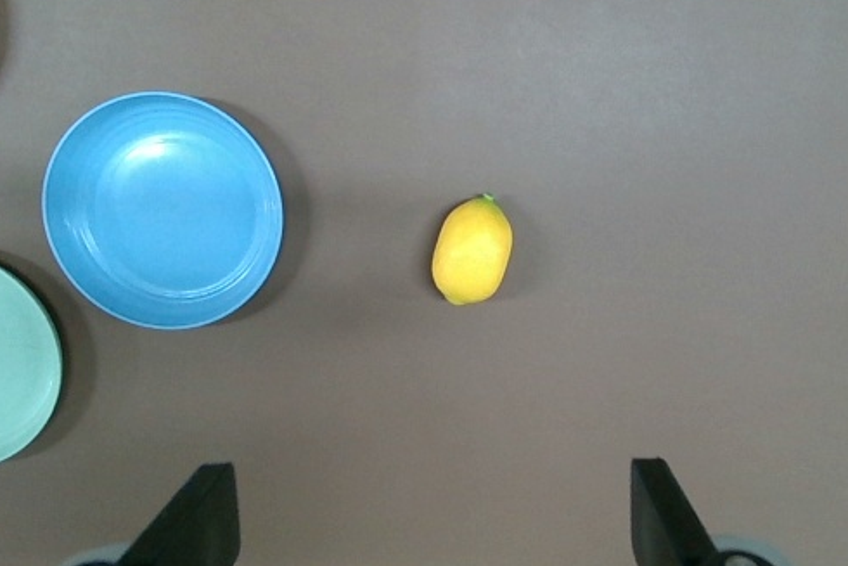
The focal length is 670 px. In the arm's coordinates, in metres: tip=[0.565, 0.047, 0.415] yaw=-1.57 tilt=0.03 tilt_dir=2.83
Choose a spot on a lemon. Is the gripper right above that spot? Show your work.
Lemon: pixel (473, 241)
Spot straight below the gripper: (465, 235)
Error right in the image ≈ 0.006 m
Error up in the image ≈ -0.004 m
Image right, in the arm's axes = (cos(yaw), sin(yaw)) = (cos(-1.57), sin(-1.57)) = (0.001, -1.000)
Image up, in the arm's axes = (-sin(yaw), cos(yaw)) = (1.000, 0.001)
Move = error right · image right + error up · image up = 0.006 · (0.001, -1.000) + (-0.004) · (1.000, 0.001) = (-0.004, -0.006) m
Target = tip + move = (0.565, 0.047) + (-0.004, -0.006) = (0.561, 0.041) m
Distance to move = √((-0.004)² + (-0.006)²) = 0.007 m
Lined up (within 0.02 m)? 0.007 < 0.02, so yes
